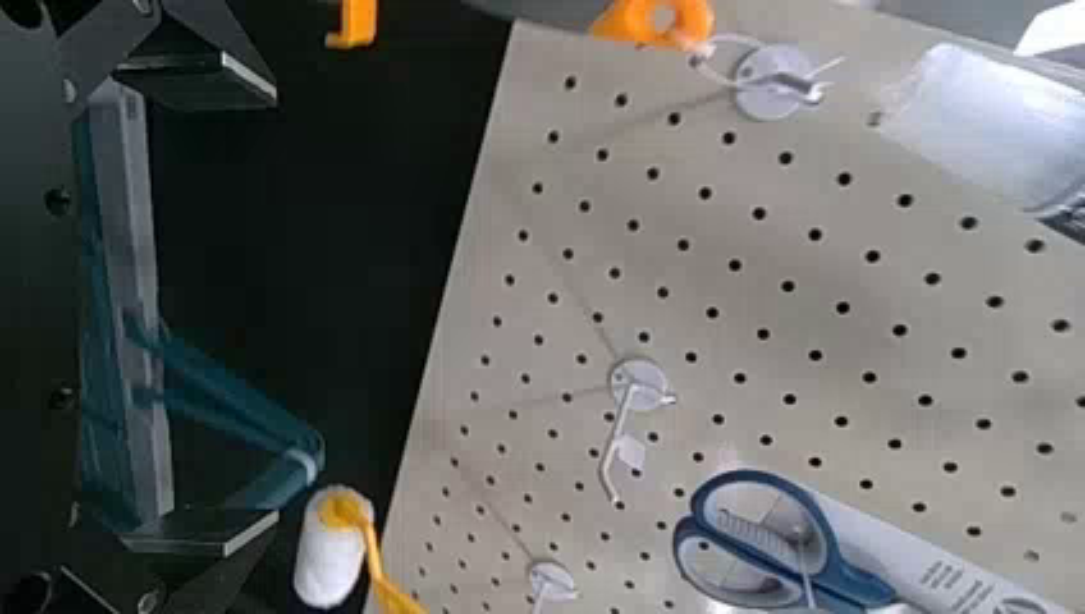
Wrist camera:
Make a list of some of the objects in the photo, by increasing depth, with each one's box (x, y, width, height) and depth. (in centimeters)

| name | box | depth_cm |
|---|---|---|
| white paint roller | [870, 43, 215, 200] | 15.8 |
| blue-handled scissors | [673, 471, 228, 143] | 23.4 |
| white pegboard | [384, 0, 701, 614] | 28.0 |
| white metal hook | [599, 358, 79, 146] | 32.4 |
| orange plastic object | [320, 496, 107, 118] | 34.7 |
| white paint roller | [294, 486, 80, 123] | 34.8 |
| white metal hook | [527, 560, 51, 54] | 39.4 |

